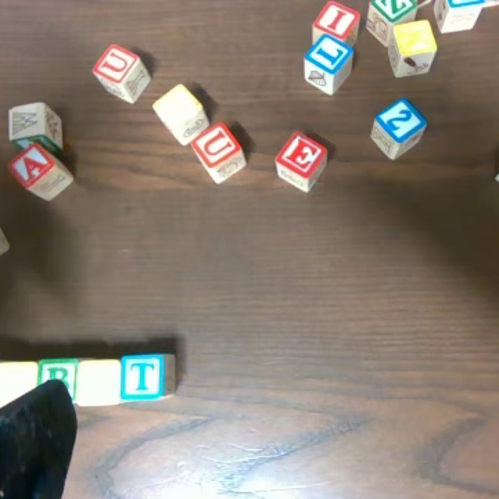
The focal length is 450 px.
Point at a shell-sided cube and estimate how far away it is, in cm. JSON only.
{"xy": [43, 175], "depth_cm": 34.8}
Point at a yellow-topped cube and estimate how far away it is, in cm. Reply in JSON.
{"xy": [410, 50], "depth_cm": 36.2}
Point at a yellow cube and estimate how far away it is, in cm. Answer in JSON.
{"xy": [15, 373], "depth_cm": 31.3}
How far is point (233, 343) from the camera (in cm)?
34.2
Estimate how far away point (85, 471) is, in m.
0.32
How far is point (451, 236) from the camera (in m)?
0.35
